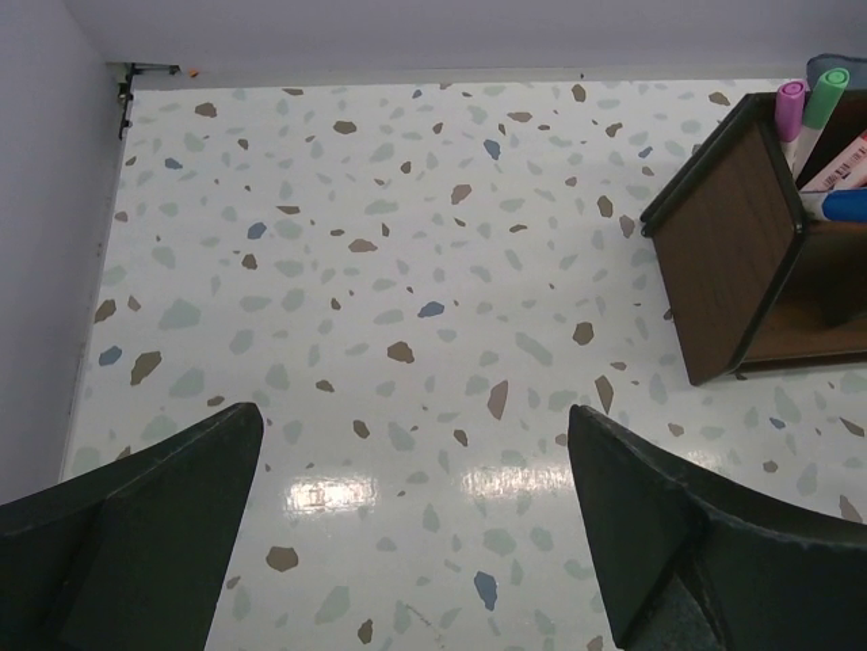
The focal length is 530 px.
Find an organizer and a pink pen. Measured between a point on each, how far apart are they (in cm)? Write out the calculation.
Organizer: pixel (766, 284), depth: about 28.6 cm
Pink pen: pixel (790, 95), depth: about 26.2 cm
Offset in the image plane: about 9.3 cm
Depth offset = 28.6 - 26.2 = 2.4 cm
Distance = sqrt(offset in the image plane^2 + depth offset^2) = sqrt(9.3^2 + 2.4^2) = 9.6 cm
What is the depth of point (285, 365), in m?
0.359
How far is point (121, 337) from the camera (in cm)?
36.0
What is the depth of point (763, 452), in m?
0.354
